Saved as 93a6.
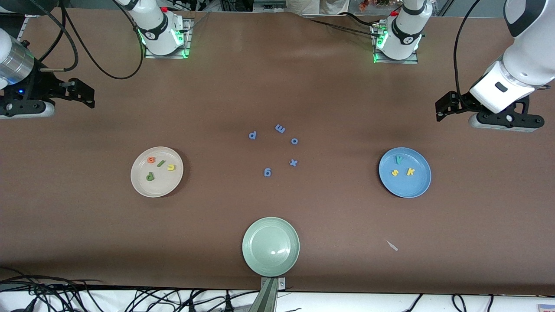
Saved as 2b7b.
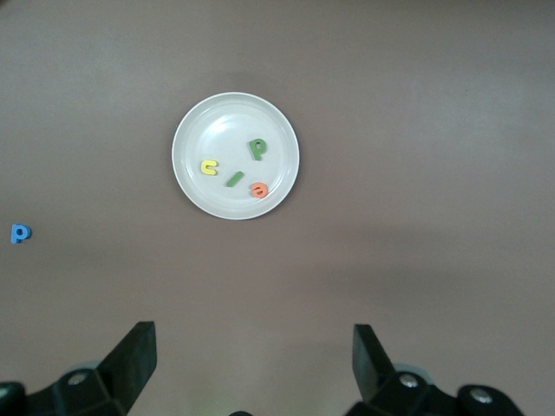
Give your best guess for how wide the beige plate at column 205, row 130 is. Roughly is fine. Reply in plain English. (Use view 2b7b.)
Something like 0.20 meters.

